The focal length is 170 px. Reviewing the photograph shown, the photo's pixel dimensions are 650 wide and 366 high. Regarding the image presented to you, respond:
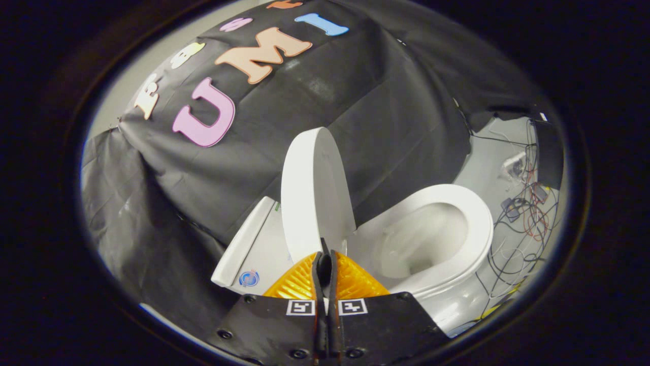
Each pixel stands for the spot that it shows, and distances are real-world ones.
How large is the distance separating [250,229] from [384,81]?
848 mm

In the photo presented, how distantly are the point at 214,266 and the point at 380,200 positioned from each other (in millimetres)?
841

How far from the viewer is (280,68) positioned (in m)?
0.470

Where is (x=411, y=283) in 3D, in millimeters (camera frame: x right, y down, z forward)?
(166, 218, 254)

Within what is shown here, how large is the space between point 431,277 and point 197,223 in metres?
0.914

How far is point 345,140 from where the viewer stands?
2.151 feet

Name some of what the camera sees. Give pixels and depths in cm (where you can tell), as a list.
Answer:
- seat (474, 223)
- open bowl (421, 243): 40.8 cm
- toilet lid (312, 196)
- tank (244, 243): 31.7 cm
- black cloth wall (386, 102): 62.7 cm

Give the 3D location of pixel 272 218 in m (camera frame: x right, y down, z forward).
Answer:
(-0.158, 0.093, 0.438)

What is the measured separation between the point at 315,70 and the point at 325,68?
0.152ft

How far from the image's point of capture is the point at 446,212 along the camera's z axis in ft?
1.141

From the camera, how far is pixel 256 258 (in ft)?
1.024

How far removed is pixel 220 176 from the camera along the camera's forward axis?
1.971 feet

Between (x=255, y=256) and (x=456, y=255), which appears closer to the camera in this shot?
(x=456, y=255)

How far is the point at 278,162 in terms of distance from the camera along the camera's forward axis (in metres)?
0.642

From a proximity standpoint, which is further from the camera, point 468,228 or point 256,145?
point 256,145

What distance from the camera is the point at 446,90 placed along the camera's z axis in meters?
0.620

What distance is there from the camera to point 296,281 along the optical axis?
91mm
